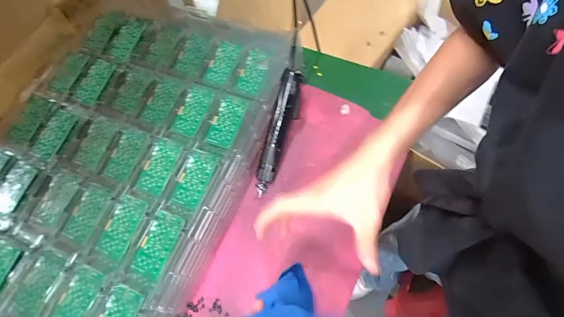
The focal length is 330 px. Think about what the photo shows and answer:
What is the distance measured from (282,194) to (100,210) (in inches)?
11.78

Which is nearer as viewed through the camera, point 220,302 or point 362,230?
point 362,230

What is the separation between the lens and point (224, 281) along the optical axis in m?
0.521

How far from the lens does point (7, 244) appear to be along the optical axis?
500 mm

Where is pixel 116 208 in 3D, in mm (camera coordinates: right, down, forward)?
(-264, 80, 521)

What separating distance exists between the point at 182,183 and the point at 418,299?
0.840 meters

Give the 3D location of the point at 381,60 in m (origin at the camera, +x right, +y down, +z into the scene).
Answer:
(0.326, -0.321, 1.068)

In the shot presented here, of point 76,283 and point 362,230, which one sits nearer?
point 362,230

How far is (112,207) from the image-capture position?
52.2cm

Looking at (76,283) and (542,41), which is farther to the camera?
(76,283)

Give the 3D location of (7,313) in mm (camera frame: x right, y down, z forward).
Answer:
(-395, 224, 471)

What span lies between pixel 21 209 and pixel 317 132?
52.1cm

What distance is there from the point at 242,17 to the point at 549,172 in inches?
49.39

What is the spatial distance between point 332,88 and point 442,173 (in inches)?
11.84

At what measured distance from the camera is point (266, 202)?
0.575m

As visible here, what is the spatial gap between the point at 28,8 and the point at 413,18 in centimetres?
116.6

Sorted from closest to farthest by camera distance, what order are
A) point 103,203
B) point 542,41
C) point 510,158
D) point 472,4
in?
point 542,41
point 510,158
point 472,4
point 103,203

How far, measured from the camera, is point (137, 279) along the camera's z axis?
48.8 cm

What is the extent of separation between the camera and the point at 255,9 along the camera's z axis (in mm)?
1303

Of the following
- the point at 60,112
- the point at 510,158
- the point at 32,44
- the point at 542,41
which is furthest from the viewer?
the point at 32,44

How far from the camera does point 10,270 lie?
19.22 inches

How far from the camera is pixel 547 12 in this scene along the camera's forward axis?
0.234m

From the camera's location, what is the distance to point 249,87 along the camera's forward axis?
60.1 cm
